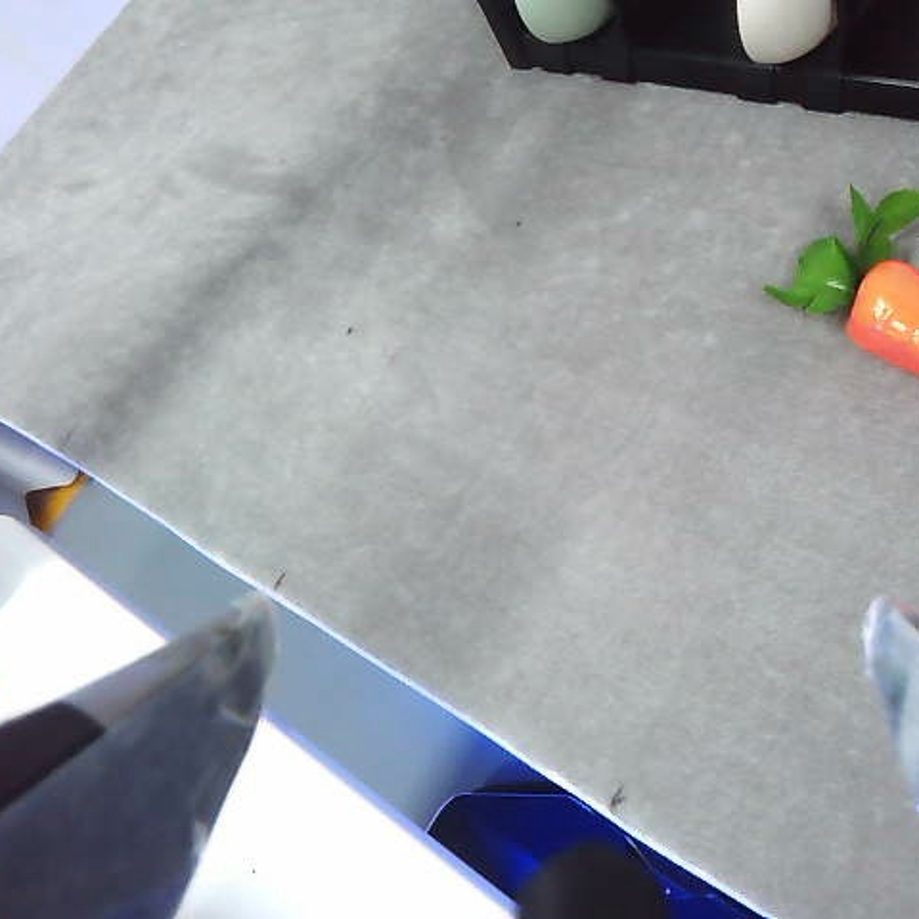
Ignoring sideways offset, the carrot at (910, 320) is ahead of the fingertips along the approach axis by 0.250 m.
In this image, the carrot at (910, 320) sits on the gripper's right.
